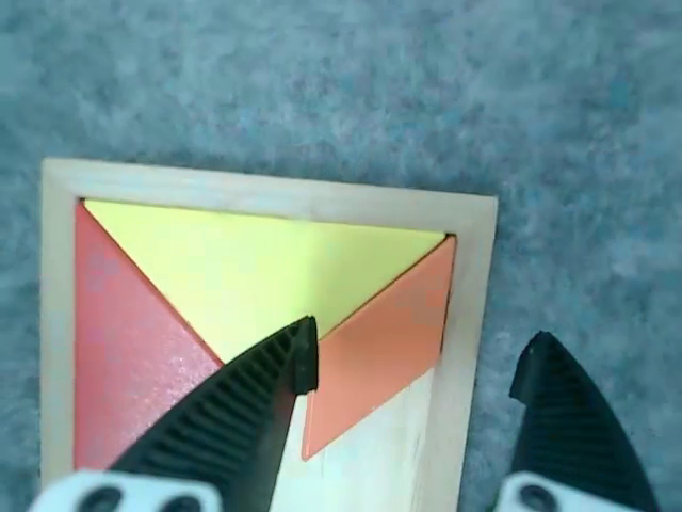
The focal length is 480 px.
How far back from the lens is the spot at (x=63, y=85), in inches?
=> 5.3 inches.
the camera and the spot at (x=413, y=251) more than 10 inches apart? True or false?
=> False.
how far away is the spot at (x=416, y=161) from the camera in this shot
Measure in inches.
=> 5.3 inches.
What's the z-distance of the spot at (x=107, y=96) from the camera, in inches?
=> 5.3 inches.
